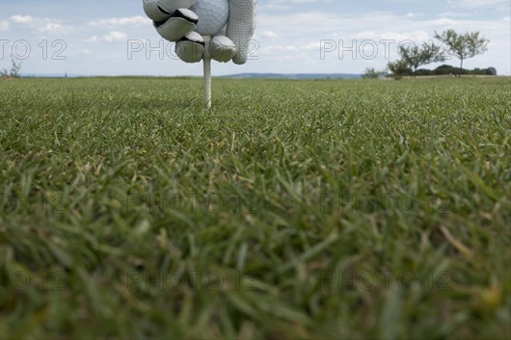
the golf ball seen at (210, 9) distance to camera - 0.585 m
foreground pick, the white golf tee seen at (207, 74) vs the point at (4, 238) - the point at (4, 238)
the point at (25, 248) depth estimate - 0.329 m
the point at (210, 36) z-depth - 0.599 m
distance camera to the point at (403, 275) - 0.317 m
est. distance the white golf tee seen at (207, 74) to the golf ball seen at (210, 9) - 0.058 m
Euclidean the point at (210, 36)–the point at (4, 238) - 0.303 m
